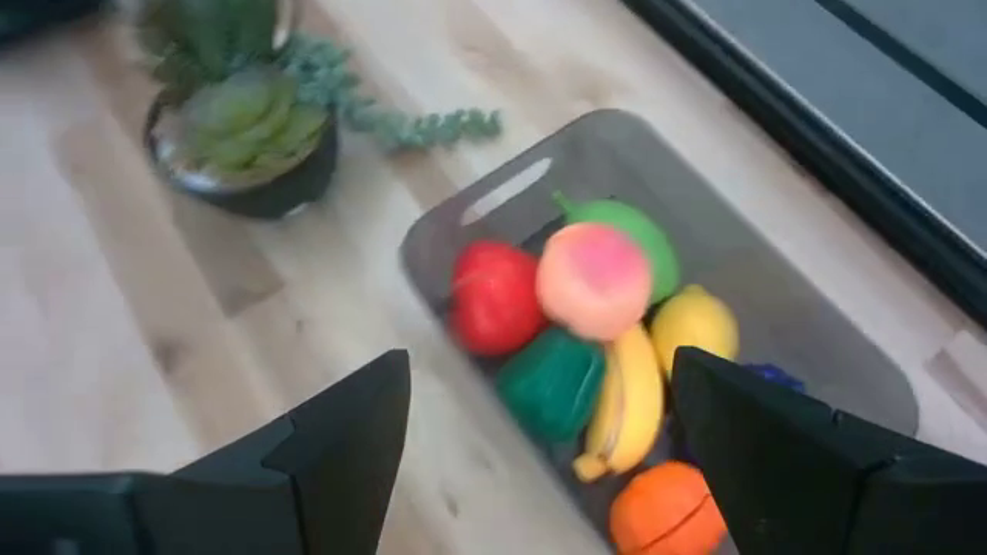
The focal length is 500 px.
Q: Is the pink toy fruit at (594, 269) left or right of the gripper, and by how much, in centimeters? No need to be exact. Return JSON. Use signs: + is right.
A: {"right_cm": 3}
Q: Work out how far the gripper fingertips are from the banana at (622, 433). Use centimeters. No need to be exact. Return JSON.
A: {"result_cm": 15}
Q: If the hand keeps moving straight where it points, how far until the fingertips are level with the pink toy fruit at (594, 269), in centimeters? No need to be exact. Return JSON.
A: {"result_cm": 11}
